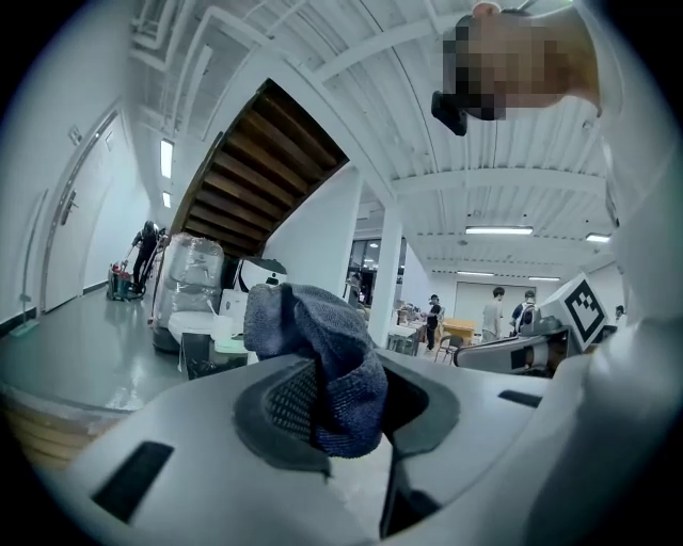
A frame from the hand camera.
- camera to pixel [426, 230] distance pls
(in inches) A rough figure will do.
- 129 inches
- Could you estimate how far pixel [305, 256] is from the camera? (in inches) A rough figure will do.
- 74 inches
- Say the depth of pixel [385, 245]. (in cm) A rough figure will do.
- 226 centimeters
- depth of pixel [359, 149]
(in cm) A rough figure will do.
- 143 centimeters
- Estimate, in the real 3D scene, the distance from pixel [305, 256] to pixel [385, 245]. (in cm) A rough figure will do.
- 115 centimeters
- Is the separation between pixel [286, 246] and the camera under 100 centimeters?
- no
